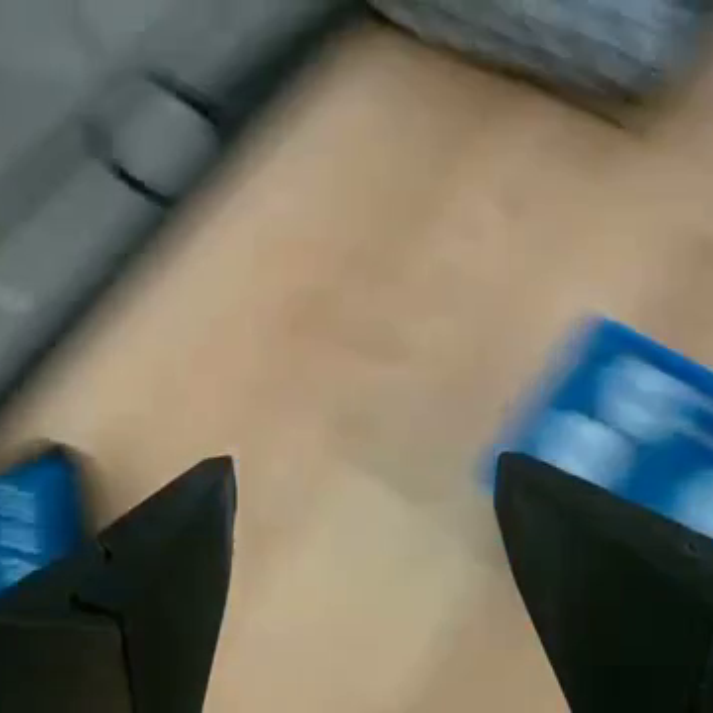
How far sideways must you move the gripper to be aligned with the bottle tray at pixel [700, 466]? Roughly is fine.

I need to move sideways to line up with the bottle tray at pixel [700, 466], and the move is 18 cm right.

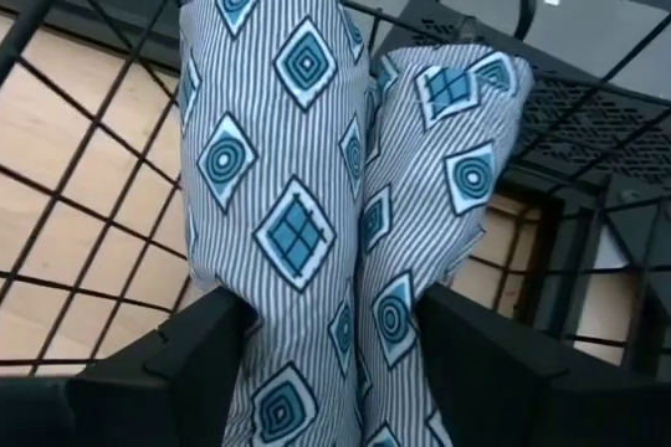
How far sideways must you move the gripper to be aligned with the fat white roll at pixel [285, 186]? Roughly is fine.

I need to move sideways to line up with the fat white roll at pixel [285, 186], and the move is 1 cm left.

